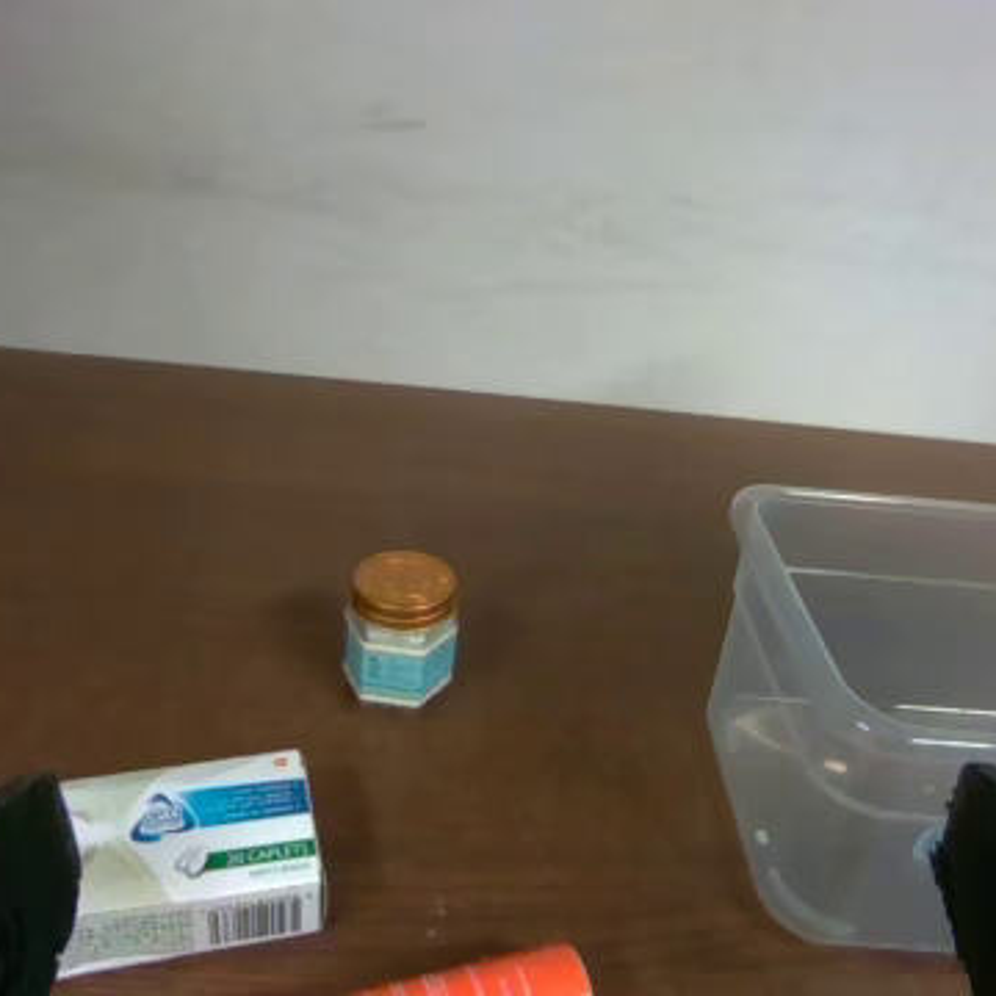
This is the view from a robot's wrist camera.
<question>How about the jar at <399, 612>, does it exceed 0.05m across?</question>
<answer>No</answer>
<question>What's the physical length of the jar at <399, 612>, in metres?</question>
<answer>0.059m</answer>
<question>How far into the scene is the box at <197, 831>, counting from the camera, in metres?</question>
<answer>0.261m</answer>
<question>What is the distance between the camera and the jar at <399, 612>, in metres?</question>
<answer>0.331m</answer>
